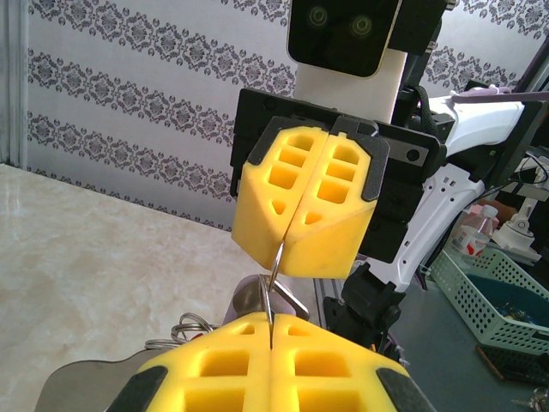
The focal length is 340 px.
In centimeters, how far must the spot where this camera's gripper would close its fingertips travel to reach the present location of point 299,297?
57.4

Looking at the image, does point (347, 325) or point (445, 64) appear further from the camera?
point (445, 64)

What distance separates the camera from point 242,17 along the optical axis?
2.131 ft

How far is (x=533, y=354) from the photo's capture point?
0.702 m

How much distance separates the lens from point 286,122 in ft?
0.492

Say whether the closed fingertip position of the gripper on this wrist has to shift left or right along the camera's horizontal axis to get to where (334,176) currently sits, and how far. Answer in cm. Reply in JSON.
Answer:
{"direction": "right", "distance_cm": 2.5}

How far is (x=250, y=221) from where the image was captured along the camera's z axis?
121 millimetres

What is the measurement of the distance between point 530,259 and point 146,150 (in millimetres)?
1372

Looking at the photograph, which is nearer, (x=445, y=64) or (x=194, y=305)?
(x=194, y=305)

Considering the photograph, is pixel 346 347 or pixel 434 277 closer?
pixel 346 347

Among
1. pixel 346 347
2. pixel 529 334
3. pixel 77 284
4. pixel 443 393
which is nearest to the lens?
pixel 346 347

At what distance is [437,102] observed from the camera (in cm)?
35.3

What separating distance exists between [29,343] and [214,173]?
1.600 ft

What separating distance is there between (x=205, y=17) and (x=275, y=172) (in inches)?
25.51

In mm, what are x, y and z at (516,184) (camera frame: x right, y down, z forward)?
(575, -57, 773)

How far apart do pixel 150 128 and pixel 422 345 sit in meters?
0.718

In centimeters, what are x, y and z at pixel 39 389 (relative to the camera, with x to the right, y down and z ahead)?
(-25.1, 19.8, 36.6)

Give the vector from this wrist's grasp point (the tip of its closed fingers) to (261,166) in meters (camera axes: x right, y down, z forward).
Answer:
(-0.004, -0.050, 0.032)

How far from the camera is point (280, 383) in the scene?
0.060 metres

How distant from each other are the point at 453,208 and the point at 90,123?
740mm

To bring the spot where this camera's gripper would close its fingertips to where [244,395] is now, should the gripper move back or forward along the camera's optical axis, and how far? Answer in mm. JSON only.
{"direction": "back", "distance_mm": 36}

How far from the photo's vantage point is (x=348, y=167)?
0.427 feet

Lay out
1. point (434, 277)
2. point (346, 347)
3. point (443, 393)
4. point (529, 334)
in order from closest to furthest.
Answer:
point (346, 347), point (443, 393), point (529, 334), point (434, 277)

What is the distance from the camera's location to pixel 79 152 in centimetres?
78.1

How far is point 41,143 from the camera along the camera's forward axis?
773mm

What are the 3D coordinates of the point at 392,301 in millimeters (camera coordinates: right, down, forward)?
(183, 138, 498)

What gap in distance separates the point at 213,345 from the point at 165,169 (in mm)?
766
